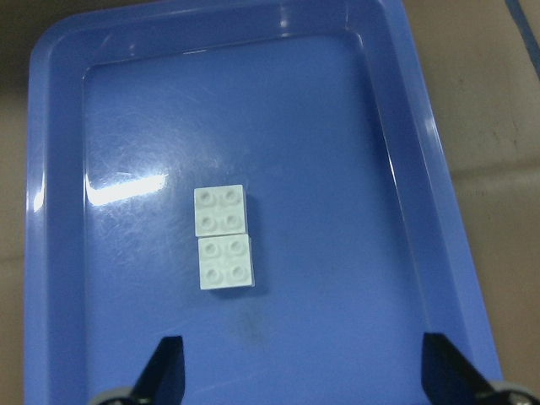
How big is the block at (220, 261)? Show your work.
Physical span ≈ 3.2 cm
Opposite edges: (199, 264), (251, 259)
Span in pixels = sqrt((251 - 199)^2 + (264 - 259)^2) = 52 px
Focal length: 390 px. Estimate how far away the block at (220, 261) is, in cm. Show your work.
Depth = focal length * physical span / span in pixels = 390 * 3.2 / 52 = 24.0 cm
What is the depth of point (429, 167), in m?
0.242
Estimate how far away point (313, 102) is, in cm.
28.7
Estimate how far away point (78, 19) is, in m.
0.279
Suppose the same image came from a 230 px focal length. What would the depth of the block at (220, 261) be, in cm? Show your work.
Depth = focal length * physical span / span in pixels = 230 * 3.2 / 52 = 14.2 cm
